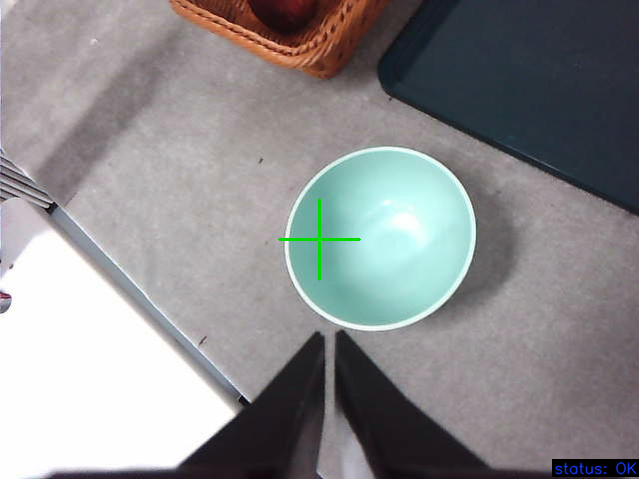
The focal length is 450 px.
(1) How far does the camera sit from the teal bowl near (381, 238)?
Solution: 33.5 centimeters
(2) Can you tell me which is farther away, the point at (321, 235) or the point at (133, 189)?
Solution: The point at (133, 189)
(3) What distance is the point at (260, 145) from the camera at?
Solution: 40.1 centimeters
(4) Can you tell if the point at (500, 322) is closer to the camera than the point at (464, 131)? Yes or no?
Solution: Yes
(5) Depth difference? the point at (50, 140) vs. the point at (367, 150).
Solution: 18.6 centimeters
